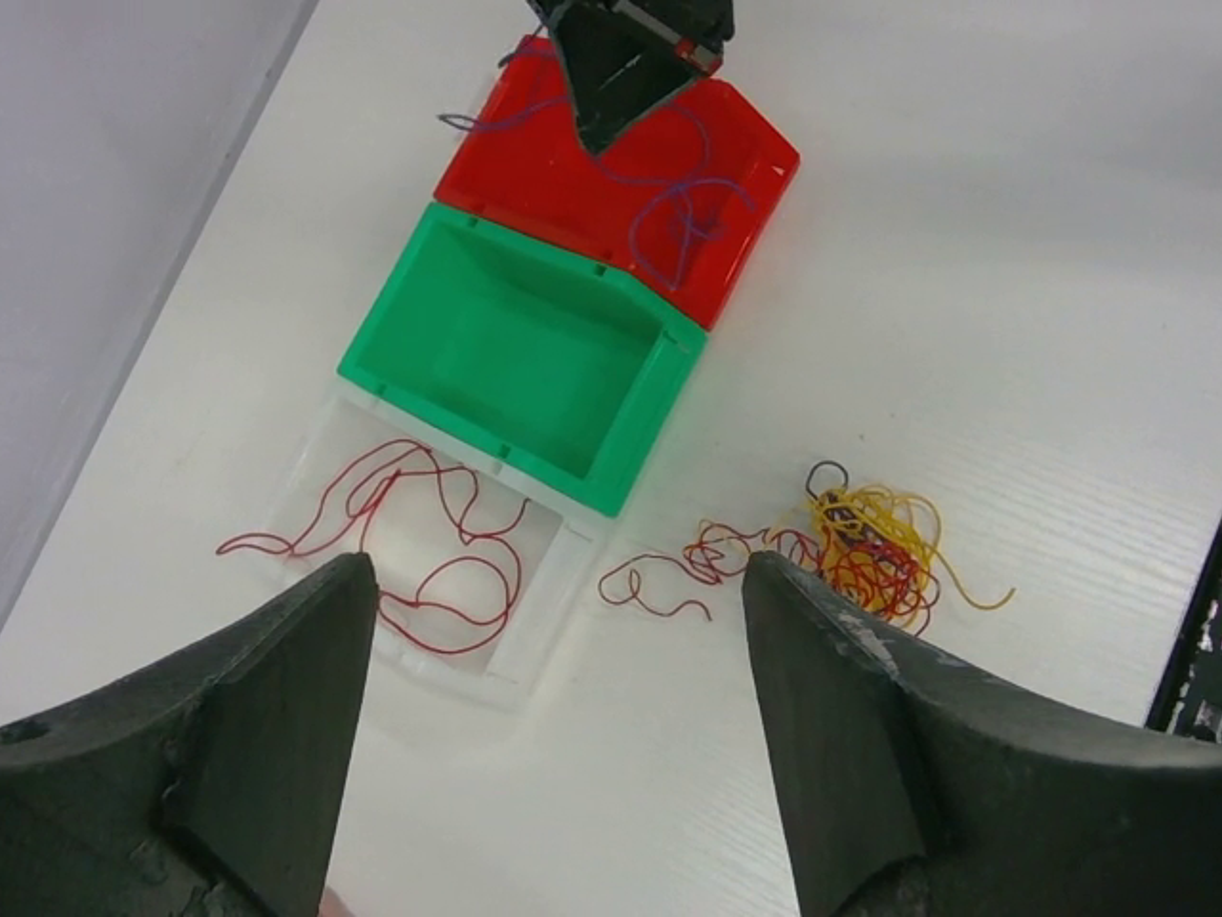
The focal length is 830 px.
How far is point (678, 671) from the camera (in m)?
0.47
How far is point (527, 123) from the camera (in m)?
0.51
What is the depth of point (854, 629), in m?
0.10
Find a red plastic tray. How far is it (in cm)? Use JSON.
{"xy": [604, 205], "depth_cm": 49.0}
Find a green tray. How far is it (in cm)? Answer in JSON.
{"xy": [518, 342], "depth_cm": 54.4}
